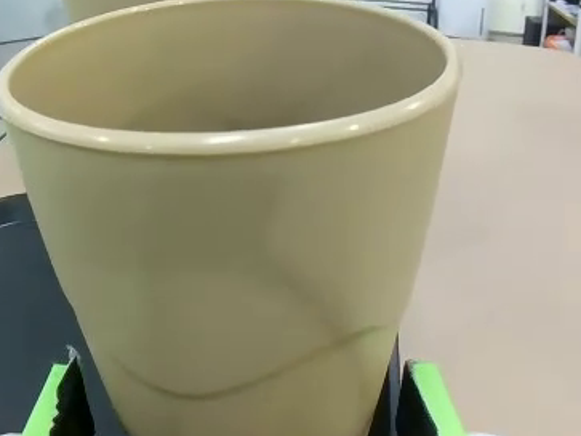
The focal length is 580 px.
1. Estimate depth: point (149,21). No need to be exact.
Looks like 13 centimeters.
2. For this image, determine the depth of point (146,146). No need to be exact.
About 7 centimeters.
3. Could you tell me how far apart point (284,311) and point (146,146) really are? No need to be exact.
It's about 3 centimeters.
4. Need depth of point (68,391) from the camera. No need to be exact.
Estimated at 12 centimeters.
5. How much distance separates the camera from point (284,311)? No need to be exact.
The camera is 9 centimeters from point (284,311).
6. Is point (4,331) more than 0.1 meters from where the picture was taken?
yep
